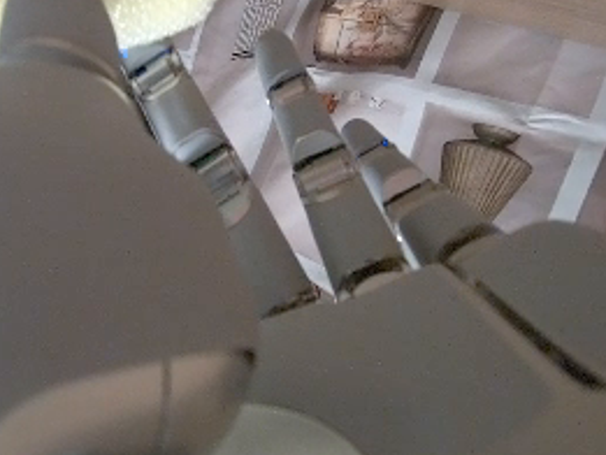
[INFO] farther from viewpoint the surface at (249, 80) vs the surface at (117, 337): The surface at (249, 80)
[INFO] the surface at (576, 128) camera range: 46 cm
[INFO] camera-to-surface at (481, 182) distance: 49 cm
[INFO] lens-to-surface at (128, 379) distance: 4 cm
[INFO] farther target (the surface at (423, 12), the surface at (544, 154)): The surface at (423, 12)
